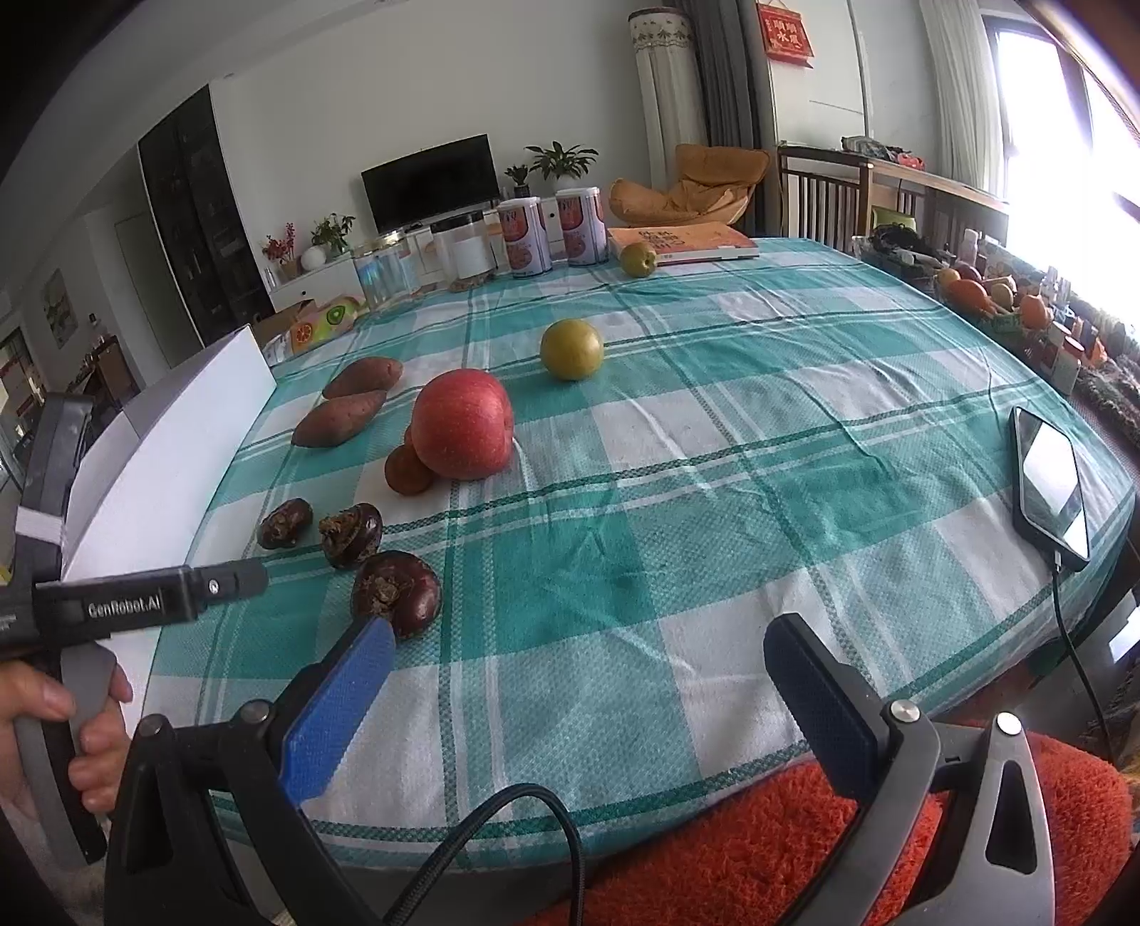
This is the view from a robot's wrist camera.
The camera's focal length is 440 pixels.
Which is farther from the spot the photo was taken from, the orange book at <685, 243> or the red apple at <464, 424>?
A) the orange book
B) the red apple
A)

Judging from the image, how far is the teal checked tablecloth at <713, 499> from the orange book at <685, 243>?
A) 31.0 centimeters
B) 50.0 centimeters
B)

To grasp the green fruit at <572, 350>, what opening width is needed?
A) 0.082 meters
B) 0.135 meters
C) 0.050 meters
C)

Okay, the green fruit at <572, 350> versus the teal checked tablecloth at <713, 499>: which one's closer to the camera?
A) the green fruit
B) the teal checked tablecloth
B)

